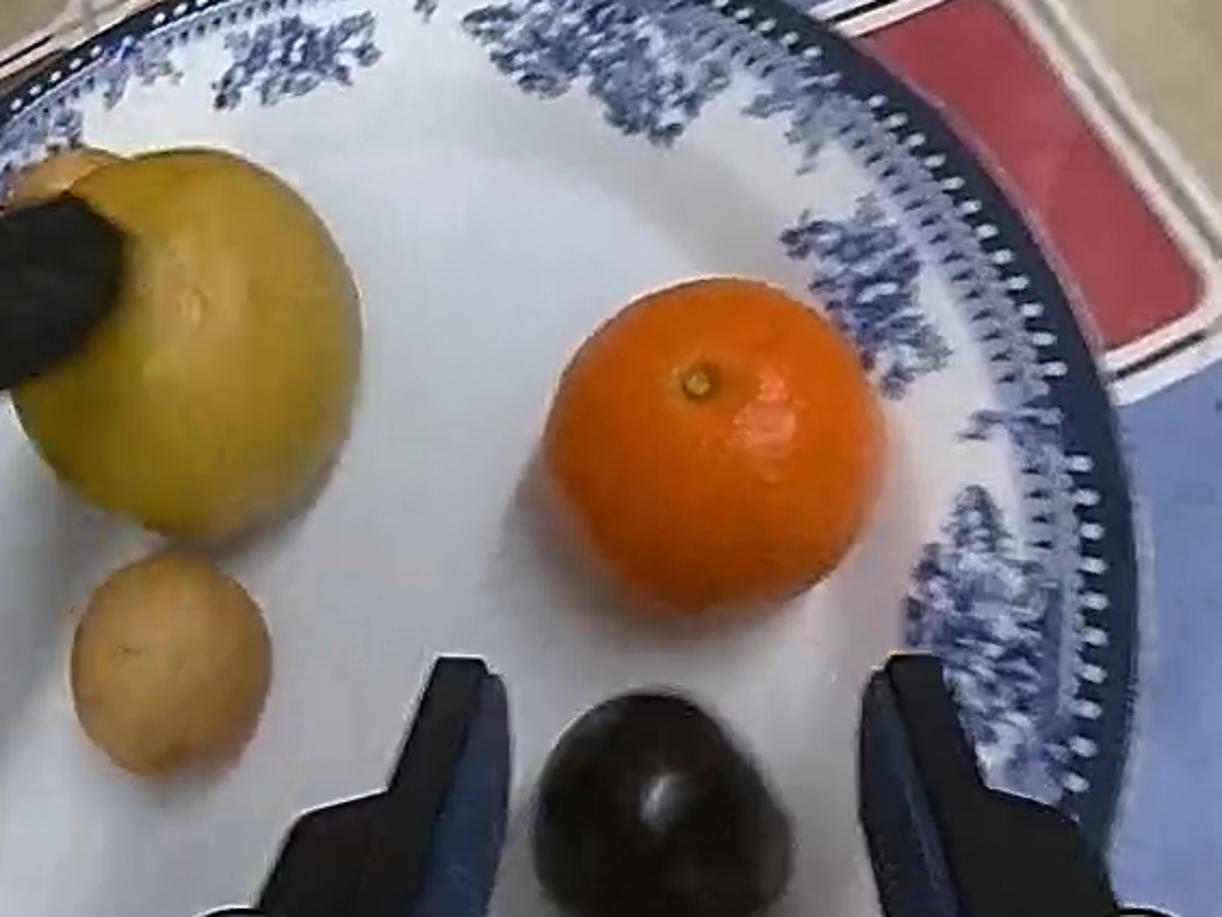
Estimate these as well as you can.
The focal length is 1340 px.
> As the image shows it, is the small orange at pixel (718, 423) left or right of the plate at pixel (525, 131)?
right
> Would the gripper, opening to 7.2 cm, be too small for the small orange at pixel (718, 423)? Return a boolean.
false
> Answer up or down. In the frame, which way is the plate at pixel (525, 131) from the small orange at pixel (718, 423)?
up
